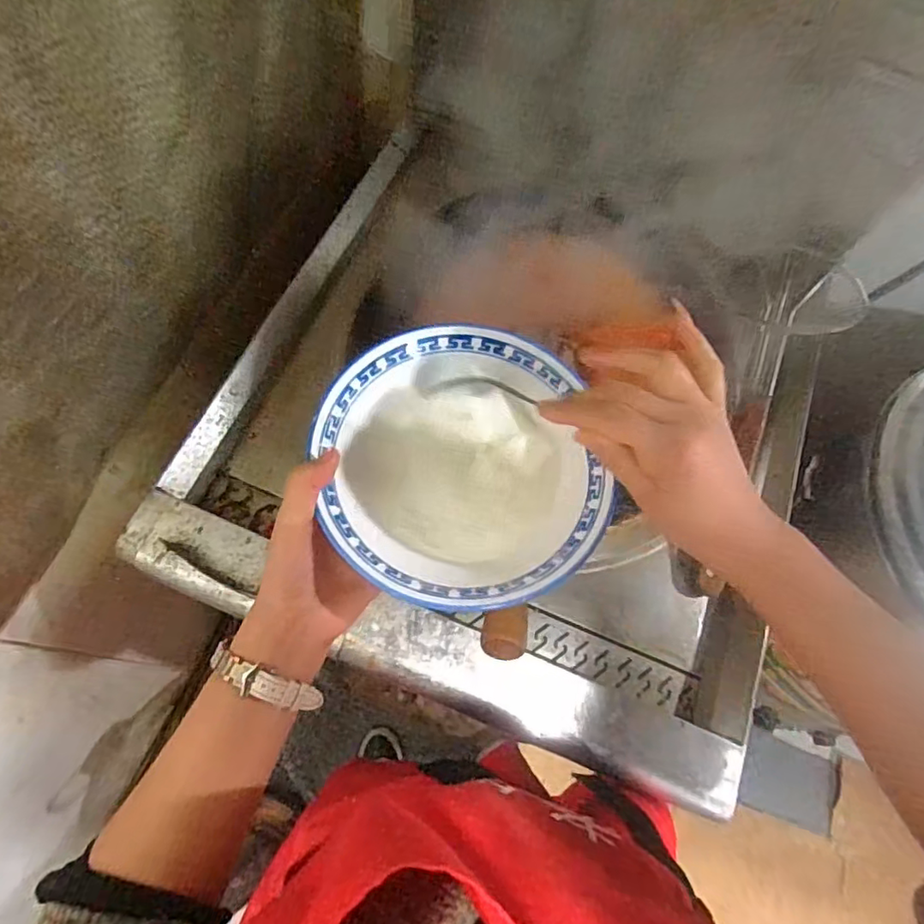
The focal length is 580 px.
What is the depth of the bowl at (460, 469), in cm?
39.6
